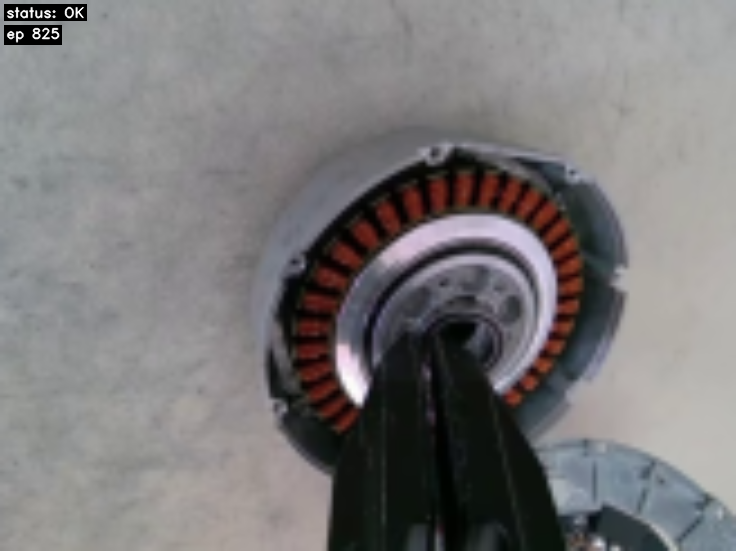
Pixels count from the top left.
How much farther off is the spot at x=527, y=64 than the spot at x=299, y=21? 2.1 centimeters
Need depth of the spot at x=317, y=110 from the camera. 10.9 centimeters
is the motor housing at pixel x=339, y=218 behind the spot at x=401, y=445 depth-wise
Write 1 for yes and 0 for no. 1
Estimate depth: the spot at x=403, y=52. 11.1 centimeters
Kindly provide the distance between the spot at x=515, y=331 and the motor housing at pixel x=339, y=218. 4.9 centimeters
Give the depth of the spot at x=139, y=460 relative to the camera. 12.4 centimeters
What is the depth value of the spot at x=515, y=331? 10.9 centimeters
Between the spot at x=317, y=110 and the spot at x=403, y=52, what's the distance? 2.4 centimeters
